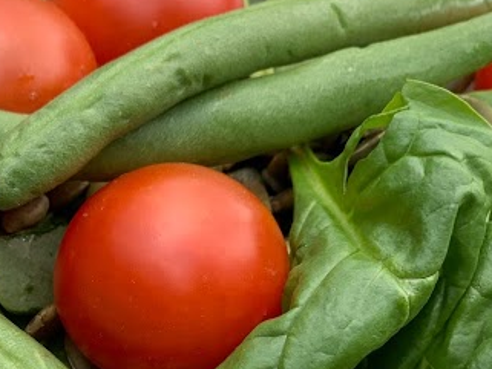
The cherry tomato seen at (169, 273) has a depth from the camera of 25.9 cm.
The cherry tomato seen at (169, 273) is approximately 2.7 cm in width.
